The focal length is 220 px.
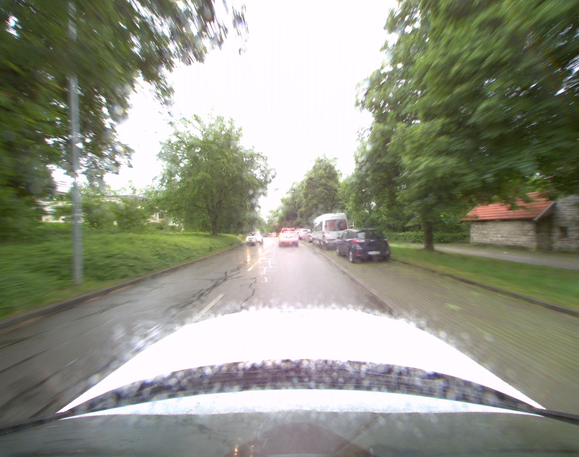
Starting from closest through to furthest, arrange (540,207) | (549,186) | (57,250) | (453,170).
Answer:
(453,170) < (57,250) < (549,186) < (540,207)

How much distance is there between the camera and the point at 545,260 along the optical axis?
39.9 feet

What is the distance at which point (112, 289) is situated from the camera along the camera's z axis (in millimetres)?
6274

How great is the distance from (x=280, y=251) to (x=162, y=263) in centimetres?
772

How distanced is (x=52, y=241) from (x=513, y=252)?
84.7 ft

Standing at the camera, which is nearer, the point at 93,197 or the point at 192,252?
the point at 192,252

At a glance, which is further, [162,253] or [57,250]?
[162,253]

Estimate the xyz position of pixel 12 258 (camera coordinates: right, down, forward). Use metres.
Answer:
(-7.53, 0.81, 5.81)

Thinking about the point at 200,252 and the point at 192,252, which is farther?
the point at 200,252

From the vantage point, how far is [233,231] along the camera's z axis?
38649 mm

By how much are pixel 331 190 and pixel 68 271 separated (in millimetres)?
36166

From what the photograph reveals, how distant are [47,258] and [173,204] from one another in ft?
45.8

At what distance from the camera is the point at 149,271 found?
8128 millimetres

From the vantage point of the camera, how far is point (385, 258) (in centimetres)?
934

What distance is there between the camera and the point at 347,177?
13538mm

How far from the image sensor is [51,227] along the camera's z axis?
8.74 meters

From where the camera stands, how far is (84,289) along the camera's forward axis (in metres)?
5.84

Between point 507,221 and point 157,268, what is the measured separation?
80.8ft

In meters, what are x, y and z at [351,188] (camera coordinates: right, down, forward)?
(3.56, -2.37, 13.40)

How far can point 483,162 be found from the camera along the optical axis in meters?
5.73

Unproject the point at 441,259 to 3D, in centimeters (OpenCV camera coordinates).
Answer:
(577, 125, 847)

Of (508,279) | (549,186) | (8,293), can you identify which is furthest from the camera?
(549,186)

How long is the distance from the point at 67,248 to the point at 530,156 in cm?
1404
